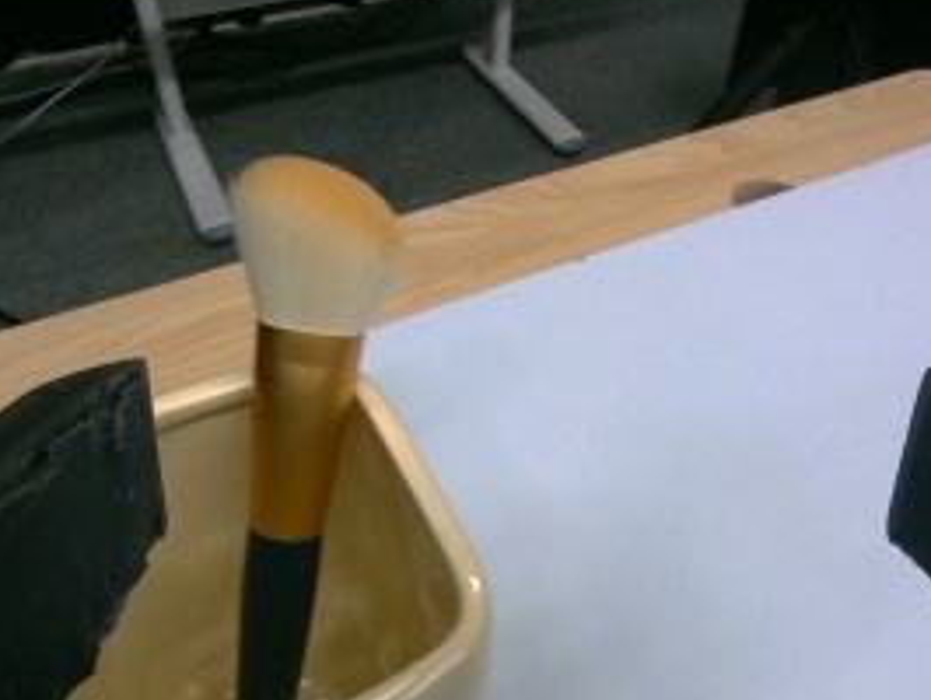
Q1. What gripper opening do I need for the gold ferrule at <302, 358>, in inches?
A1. 0.7 in

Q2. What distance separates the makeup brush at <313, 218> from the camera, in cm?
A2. 14.1 cm

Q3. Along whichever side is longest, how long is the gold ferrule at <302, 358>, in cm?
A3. 4.5 cm

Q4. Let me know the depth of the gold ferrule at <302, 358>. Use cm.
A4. 15.3 cm

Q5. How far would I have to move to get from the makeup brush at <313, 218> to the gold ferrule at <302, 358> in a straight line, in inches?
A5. 1.1 in

